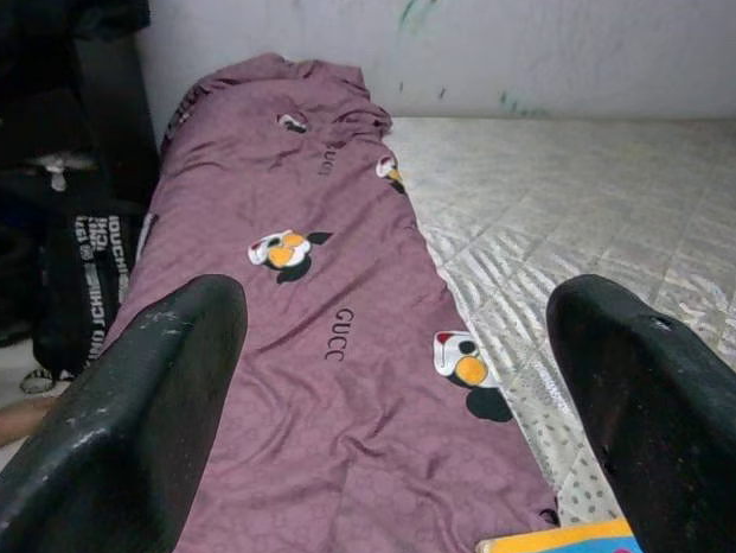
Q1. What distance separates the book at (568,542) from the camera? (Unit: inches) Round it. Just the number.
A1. 15

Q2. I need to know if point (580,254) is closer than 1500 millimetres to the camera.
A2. yep

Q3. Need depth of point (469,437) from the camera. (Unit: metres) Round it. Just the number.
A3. 0.46

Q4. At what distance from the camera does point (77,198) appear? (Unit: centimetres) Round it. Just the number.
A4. 94

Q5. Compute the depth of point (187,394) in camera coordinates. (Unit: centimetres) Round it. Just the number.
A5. 7

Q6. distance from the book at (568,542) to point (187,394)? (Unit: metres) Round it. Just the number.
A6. 0.40

